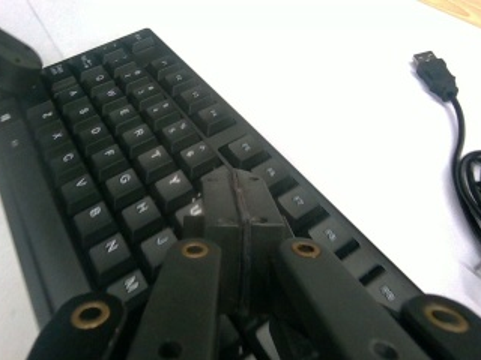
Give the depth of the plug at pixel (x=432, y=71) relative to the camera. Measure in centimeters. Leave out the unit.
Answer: 21.6
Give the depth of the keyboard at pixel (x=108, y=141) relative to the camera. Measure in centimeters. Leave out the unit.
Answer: 16.9
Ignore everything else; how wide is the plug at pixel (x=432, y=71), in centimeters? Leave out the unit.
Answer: 1.6
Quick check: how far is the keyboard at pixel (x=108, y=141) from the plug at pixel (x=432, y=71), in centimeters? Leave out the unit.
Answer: 21.3
